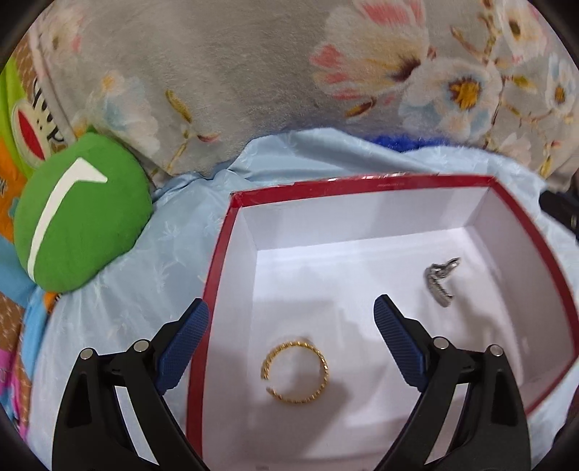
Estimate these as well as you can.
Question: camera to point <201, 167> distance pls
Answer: 15.6 inches

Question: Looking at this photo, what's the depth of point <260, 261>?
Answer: 10.4 inches

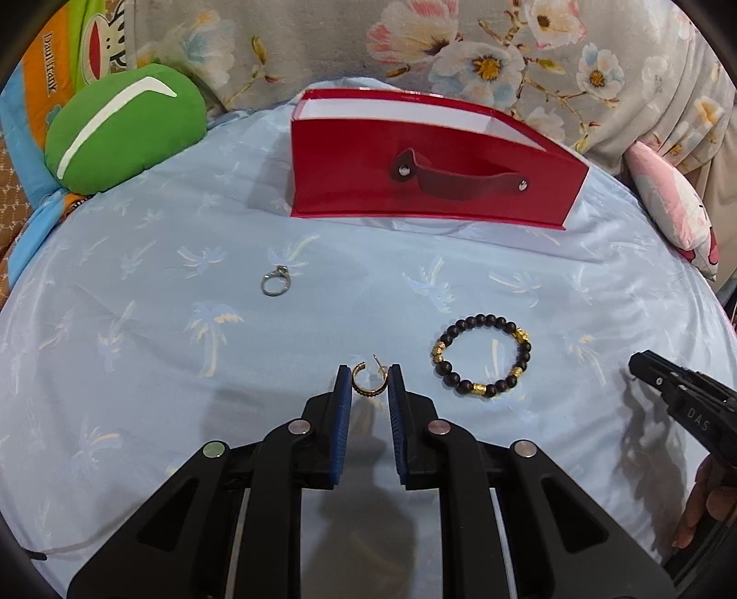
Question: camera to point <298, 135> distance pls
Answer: 7.6 inches

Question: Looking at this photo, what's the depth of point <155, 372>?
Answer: 5.2 inches

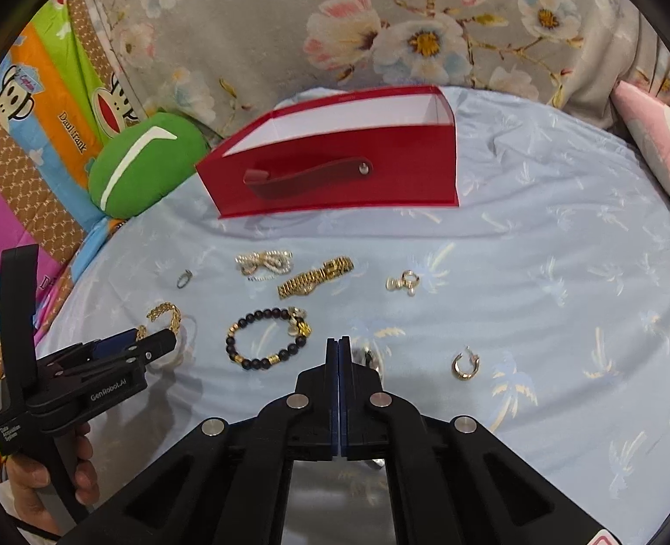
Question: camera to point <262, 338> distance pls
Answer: 8.2 inches

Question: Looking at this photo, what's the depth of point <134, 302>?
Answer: 11.4 inches

